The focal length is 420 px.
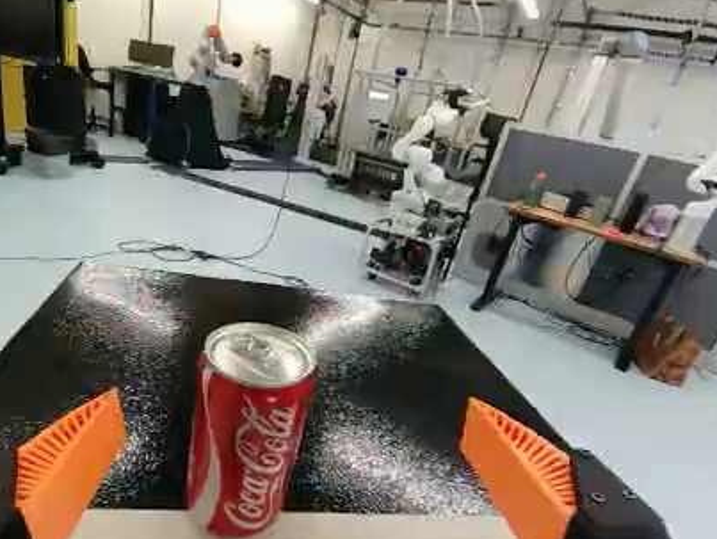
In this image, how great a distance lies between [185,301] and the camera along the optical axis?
1.514 ft

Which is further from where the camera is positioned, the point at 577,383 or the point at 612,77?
the point at 612,77

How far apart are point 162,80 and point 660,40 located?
709.3 cm

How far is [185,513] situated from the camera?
0.716 ft

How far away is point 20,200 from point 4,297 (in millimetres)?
1585

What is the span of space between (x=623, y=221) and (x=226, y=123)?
6.058 meters

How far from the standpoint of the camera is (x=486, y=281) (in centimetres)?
321.9

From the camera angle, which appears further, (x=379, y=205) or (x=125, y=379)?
(x=379, y=205)

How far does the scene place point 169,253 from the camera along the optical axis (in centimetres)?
255.4

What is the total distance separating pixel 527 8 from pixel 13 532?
7926 mm

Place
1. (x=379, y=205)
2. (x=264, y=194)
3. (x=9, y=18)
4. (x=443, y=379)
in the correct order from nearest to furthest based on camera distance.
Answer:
(x=443, y=379) → (x=9, y=18) → (x=264, y=194) → (x=379, y=205)

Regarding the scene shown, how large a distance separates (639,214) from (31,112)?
16.219 feet

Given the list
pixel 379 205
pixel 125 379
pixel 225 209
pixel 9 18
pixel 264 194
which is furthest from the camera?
pixel 379 205

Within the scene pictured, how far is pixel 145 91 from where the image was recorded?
618.1 centimetres

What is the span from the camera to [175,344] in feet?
1.253

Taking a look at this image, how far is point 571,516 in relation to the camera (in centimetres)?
11.8

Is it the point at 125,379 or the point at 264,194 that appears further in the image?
the point at 264,194

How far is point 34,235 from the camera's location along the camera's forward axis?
2.286 meters

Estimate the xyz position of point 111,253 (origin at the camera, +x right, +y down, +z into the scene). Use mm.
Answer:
(-1441, -96, 2334)

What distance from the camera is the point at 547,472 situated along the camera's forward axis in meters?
0.137

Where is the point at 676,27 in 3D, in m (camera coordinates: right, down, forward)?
(4.528, -3.444, 7.091)

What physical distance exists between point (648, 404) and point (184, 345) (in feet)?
8.870

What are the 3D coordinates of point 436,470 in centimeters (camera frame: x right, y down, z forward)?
(5.7, 14.7, 30.8)
